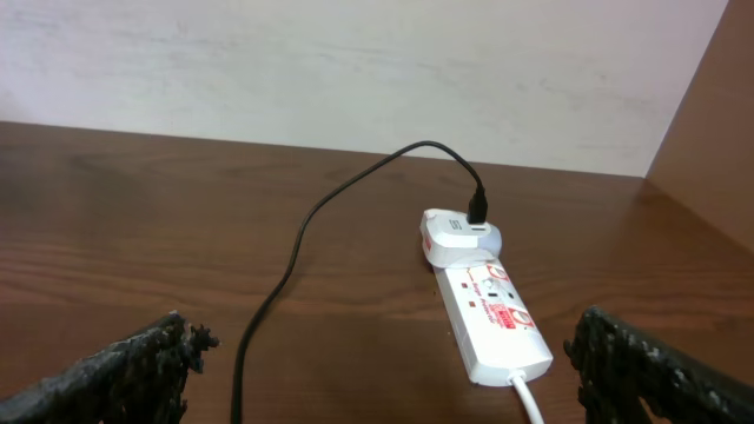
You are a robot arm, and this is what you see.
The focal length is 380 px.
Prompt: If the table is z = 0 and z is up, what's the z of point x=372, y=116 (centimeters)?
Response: It's 6.2cm up.

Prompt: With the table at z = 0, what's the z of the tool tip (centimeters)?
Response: I'd estimate 16.5cm.

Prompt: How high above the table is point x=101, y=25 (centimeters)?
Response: Its height is 14.8cm.

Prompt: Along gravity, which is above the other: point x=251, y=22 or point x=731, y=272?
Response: It's point x=251, y=22.

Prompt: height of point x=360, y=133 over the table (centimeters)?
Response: It's 3.1cm up.

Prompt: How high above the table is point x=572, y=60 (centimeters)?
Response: It's 18.0cm up.

